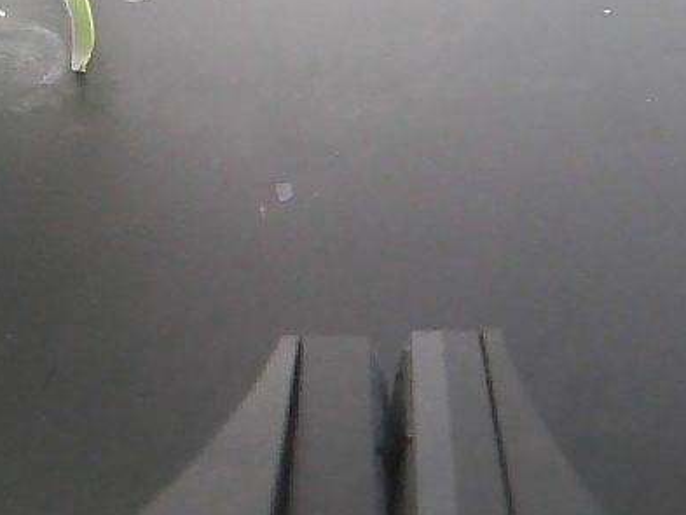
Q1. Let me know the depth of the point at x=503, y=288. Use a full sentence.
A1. In camera coordinates, the point at x=503, y=288 has a depth of 340 millimeters.

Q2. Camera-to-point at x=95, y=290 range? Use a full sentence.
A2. The distance between the lens and the point at x=95, y=290 is 351 millimeters.

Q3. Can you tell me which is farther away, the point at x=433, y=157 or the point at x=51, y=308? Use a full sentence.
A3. Of the point at x=433, y=157 and the point at x=51, y=308, the camera is farther from the point at x=433, y=157.

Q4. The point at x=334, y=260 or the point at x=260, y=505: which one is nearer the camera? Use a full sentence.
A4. For the point at x=334, y=260 versus the point at x=260, y=505, closer to the camera is the point at x=260, y=505.

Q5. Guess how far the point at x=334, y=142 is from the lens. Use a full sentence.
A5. The camera is separated from the point at x=334, y=142 by 429 millimeters.

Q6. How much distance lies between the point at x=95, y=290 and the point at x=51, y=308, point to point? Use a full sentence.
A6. Going straight from the point at x=95, y=290 to the point at x=51, y=308 covers 17 millimeters.

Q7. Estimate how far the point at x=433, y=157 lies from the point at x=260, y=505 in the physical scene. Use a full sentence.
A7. The distance of the point at x=260, y=505 from the point at x=433, y=157 is about 339 millimeters.

